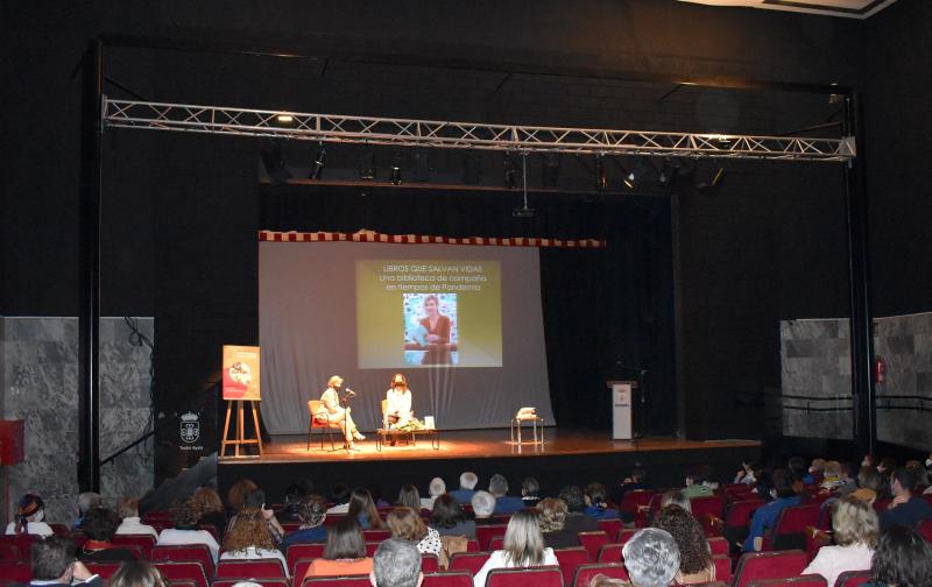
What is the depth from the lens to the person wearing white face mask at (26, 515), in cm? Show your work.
Opposite edges: (4, 532), (53, 532)
Real size across the view: about 30.8 cm
Apparent size = 53 - 4 = 49 px
Focal length: about 1000 px
Depth = focal length * real size / apparent size = 1000 * 30.8 / 49 = 628.6 cm
